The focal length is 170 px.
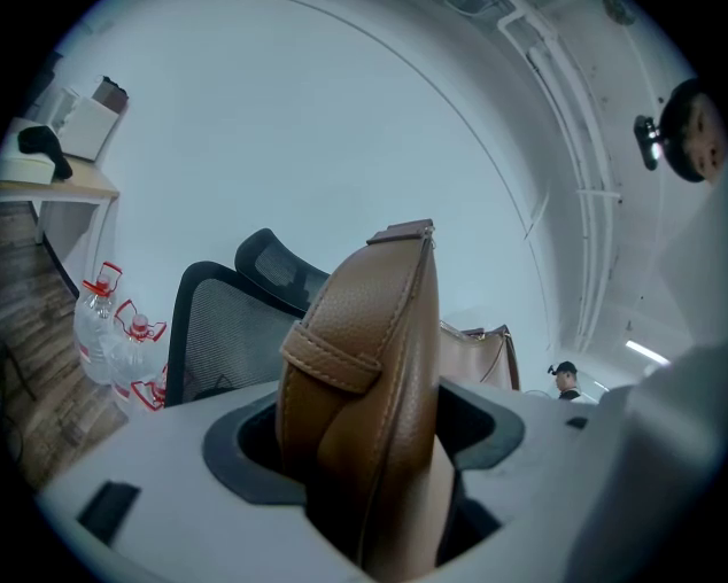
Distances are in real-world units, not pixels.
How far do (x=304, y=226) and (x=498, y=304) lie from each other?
138.6 cm

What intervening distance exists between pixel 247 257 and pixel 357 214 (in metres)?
0.479

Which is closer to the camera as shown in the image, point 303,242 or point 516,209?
point 303,242

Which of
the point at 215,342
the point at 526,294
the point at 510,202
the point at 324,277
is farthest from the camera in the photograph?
the point at 526,294

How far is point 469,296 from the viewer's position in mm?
983

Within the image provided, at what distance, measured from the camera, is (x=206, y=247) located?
0.521 meters

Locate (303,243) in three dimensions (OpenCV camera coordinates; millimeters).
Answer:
(-234, -185, 642)

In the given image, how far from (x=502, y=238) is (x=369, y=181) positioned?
966 mm

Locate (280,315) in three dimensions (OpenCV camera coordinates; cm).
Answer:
(-24.9, 7.1, 49.0)

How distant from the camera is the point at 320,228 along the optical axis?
2.122ft

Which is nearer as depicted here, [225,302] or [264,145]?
[225,302]

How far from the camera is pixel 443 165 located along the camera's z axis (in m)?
0.717

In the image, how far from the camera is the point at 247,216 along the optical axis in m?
0.549

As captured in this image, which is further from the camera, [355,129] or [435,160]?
[435,160]

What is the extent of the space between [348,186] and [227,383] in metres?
0.762

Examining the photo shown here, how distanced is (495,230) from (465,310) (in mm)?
568

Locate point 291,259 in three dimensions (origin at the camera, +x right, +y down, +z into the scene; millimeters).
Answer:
(-200, -87, 453)

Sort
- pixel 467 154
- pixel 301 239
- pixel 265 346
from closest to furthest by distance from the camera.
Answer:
1. pixel 265 346
2. pixel 301 239
3. pixel 467 154

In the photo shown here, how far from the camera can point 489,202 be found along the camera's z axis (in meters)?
0.854

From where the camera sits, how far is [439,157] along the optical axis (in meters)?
0.699

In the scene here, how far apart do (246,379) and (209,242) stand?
525 millimetres

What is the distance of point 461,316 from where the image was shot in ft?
2.946

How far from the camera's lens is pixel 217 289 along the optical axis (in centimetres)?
35.7
